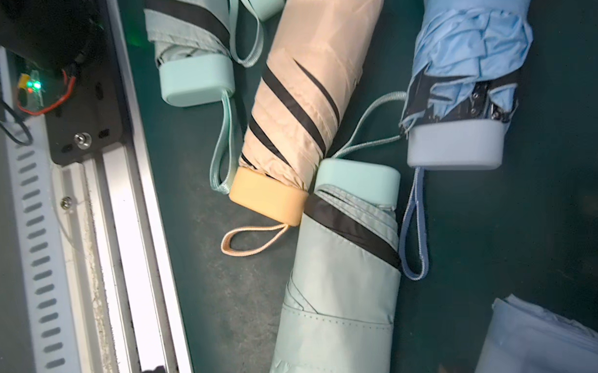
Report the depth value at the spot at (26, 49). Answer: The spot at (26, 49) sits about 9.1 inches away.
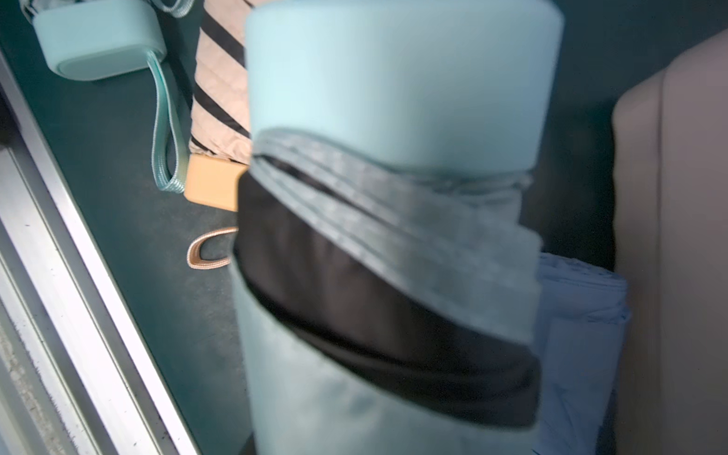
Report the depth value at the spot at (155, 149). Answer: The spot at (155, 149) sits about 6.6 inches away.
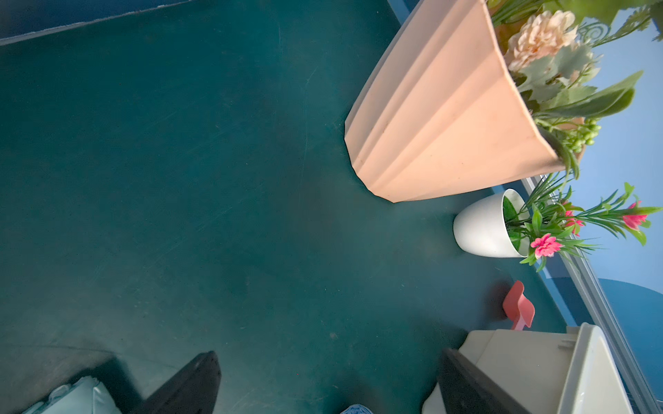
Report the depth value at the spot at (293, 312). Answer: The spot at (293, 312) sits about 9.0 inches away.
